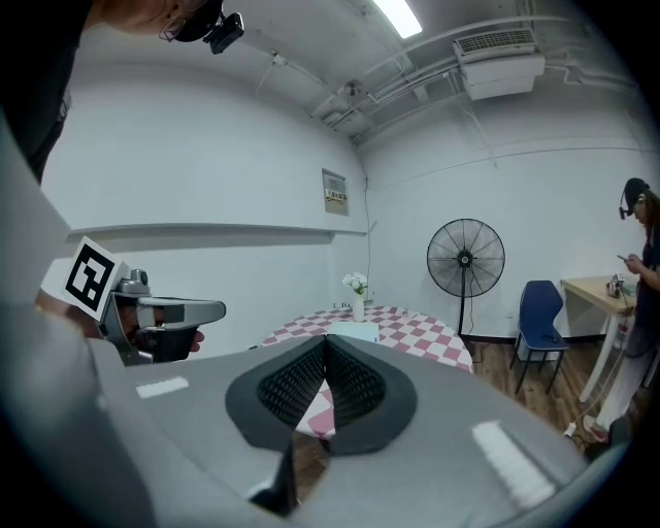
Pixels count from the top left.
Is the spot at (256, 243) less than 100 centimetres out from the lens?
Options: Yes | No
No
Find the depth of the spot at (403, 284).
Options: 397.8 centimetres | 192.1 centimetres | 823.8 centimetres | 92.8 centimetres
192.1 centimetres
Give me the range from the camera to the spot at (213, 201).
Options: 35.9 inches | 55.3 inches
35.9 inches
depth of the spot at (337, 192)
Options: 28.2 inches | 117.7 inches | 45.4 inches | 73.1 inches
73.1 inches
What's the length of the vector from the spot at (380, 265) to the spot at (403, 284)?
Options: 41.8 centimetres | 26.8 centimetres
41.8 centimetres
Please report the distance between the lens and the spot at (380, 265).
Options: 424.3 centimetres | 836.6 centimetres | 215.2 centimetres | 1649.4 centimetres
215.2 centimetres
